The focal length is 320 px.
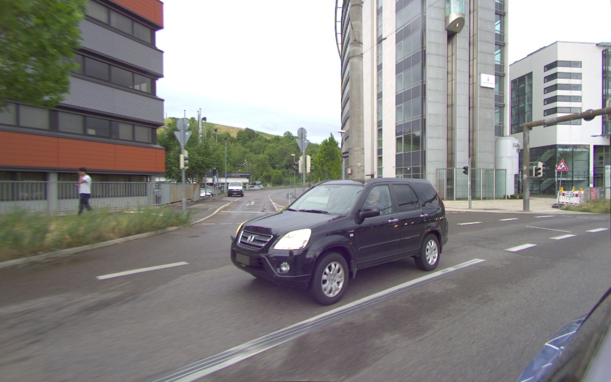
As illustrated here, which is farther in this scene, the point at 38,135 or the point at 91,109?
the point at 91,109

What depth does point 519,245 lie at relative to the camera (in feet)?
26.8

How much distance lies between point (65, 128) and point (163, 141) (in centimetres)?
886

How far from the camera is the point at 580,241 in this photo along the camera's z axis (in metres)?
8.51

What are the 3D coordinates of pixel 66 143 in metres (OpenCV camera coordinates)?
(-15.17, -2.72, 20.34)

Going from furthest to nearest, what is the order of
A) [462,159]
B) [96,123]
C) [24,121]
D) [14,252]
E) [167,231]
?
1. [462,159]
2. [96,123]
3. [24,121]
4. [167,231]
5. [14,252]

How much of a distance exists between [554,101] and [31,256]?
211 feet

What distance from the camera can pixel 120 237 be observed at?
28.6ft

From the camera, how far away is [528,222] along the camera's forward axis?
42.9ft

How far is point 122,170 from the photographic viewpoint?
23.6 metres

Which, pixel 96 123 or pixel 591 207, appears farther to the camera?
pixel 96 123

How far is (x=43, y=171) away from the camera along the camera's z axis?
20091 mm

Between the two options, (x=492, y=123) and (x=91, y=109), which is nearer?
(x=91, y=109)

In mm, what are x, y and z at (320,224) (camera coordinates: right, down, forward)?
(269, 496, 4411)

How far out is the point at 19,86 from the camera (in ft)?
23.4

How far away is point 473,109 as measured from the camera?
34.1 metres

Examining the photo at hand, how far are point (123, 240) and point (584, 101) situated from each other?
6490cm

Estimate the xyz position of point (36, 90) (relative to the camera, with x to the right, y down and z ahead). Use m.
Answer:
(-6.20, -2.18, 7.38)

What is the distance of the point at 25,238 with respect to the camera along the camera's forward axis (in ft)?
21.3

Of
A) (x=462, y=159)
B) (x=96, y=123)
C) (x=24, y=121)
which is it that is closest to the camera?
(x=24, y=121)

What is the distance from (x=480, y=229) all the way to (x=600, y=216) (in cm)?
985

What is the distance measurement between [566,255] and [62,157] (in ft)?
82.3

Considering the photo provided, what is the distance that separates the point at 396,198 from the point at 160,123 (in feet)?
84.2
